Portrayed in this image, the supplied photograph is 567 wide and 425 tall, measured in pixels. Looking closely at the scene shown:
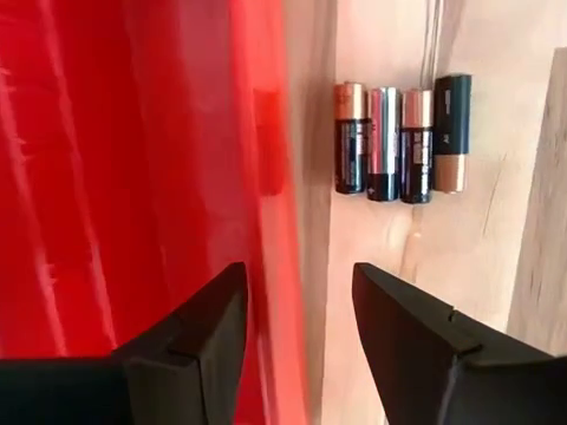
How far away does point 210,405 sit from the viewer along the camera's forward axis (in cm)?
6.6

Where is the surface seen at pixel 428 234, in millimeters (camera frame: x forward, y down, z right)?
(187, 10, 69)

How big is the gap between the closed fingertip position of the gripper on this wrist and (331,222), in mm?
88

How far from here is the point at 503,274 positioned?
184 mm

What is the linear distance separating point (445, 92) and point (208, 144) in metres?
0.109

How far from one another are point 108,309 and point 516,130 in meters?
0.195

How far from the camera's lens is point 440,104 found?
16.9 centimetres

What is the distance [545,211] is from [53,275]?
207 millimetres

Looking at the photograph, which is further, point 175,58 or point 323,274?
point 323,274

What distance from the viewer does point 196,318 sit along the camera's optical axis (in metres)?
0.071

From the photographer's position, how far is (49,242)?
14.1cm

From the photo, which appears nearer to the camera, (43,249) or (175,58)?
(43,249)

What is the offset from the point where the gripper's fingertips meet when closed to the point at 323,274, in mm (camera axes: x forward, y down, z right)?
(93, 14, 14)

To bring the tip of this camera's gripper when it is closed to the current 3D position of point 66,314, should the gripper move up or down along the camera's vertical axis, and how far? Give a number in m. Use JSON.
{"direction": "down", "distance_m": 0.021}

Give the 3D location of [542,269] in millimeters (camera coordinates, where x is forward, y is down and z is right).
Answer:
(180, 26, 119)

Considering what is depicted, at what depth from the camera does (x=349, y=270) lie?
199 mm

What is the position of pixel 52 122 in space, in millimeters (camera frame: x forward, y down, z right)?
(142, -34, -88)

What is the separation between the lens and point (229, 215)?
19.1 cm

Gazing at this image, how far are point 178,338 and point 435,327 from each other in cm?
4.5

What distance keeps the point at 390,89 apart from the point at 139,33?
119mm

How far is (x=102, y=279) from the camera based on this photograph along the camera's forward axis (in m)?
0.164

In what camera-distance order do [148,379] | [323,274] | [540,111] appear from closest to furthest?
1. [148,379]
2. [540,111]
3. [323,274]

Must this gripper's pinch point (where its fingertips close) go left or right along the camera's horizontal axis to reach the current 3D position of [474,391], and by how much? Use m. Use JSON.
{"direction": "right", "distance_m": 0.020}

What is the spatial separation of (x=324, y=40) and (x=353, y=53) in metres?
0.015

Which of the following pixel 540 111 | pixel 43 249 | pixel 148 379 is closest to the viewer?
pixel 148 379

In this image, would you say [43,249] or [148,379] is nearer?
[148,379]

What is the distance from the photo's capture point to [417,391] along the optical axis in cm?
7.1
